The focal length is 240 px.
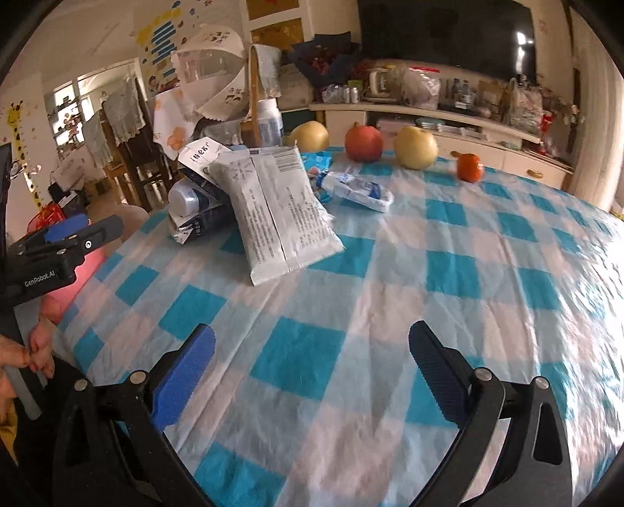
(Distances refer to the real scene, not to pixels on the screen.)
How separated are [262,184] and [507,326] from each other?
251mm

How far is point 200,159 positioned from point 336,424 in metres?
0.28

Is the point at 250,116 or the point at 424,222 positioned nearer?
the point at 424,222

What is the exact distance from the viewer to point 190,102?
0.97m

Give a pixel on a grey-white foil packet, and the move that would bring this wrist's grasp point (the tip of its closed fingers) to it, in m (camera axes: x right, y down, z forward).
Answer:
(279, 209), offset (-0.032, -0.079, 0.080)

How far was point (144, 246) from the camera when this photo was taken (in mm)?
287

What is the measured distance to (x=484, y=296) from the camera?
0.564ft

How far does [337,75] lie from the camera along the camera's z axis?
1.12 meters

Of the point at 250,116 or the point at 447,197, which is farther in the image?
the point at 250,116

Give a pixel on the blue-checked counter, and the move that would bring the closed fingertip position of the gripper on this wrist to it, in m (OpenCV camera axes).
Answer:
[449,273], offset (0.124, -0.022, 0.068)

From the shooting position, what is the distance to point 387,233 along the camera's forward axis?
0.819ft

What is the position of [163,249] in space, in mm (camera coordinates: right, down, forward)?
(-200, -11, 275)

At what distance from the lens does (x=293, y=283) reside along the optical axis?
210mm

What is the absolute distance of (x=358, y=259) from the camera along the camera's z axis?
22.5 centimetres

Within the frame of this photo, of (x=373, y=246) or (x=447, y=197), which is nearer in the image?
(x=373, y=246)

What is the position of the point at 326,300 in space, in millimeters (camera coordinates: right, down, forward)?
(10, 35, 193)

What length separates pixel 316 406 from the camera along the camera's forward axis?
130 millimetres

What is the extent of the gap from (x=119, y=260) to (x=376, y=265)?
35.3cm

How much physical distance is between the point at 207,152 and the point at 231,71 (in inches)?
52.99
